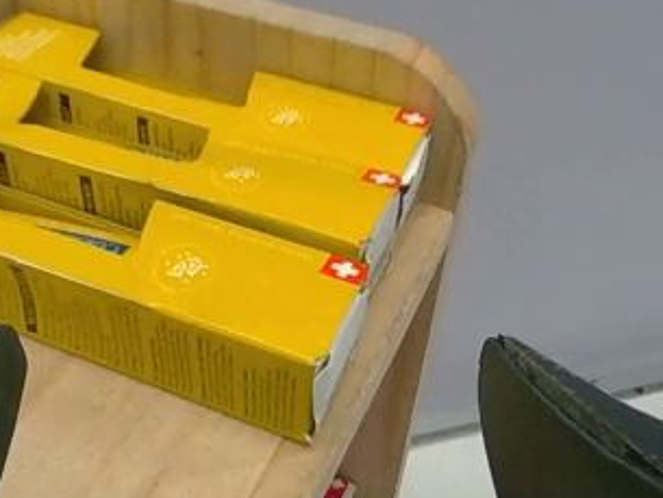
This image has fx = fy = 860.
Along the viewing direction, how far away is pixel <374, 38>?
From the lens, pixel <374, 38> is about 27.3 centimetres away.
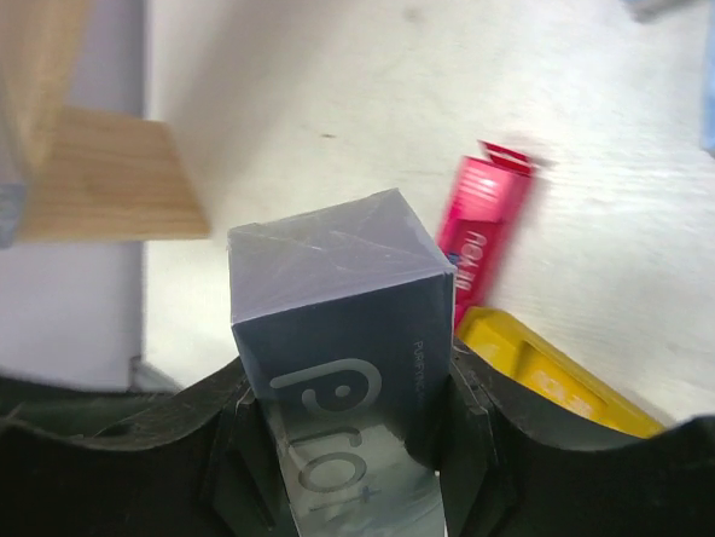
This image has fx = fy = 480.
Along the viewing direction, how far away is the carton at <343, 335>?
From the lens, the carton at <343, 335> is about 8.8 centimetres away.
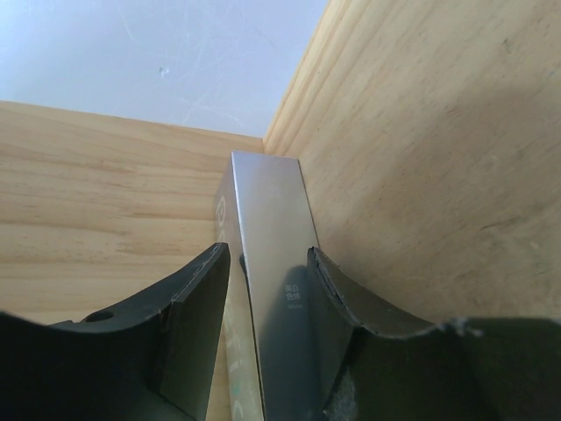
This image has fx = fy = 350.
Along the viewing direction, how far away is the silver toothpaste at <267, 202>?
From the lens, the silver toothpaste at <267, 202> is about 16.7 centimetres away.
